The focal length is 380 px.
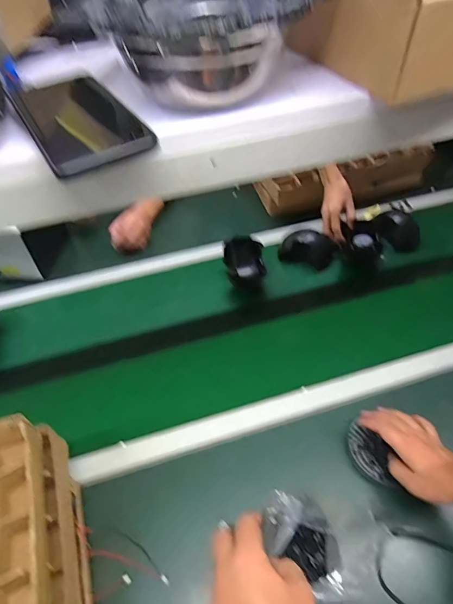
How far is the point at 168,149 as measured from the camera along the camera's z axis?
0.315 meters

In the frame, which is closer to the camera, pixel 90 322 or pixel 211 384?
pixel 211 384

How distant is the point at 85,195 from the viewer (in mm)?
319

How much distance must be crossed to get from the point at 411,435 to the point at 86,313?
2.790 feet

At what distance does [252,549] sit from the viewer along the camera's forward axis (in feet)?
1.120

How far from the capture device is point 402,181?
1118mm

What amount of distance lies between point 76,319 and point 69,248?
19.5 cm

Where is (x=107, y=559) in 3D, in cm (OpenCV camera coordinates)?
(-15.9, 34.3, 50.9)

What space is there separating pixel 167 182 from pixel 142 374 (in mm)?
490

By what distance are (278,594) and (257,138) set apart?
1.227 feet

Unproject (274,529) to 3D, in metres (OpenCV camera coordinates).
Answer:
(0.049, 0.230, 0.385)

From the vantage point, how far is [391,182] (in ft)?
3.723

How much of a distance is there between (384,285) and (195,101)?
0.745 meters

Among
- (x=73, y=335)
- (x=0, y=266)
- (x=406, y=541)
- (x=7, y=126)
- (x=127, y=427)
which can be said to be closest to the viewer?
(x=7, y=126)

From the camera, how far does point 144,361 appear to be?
75.0 centimetres

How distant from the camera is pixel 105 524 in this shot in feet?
1.771

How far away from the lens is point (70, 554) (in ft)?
1.526

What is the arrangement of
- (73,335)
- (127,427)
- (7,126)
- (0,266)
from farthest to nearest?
(73,335), (0,266), (127,427), (7,126)

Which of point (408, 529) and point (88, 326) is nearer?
point (408, 529)

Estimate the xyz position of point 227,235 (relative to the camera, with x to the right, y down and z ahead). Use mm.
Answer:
(2, -188, 1077)

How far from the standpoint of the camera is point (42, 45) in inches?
17.19

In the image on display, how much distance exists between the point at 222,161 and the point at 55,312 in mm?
854
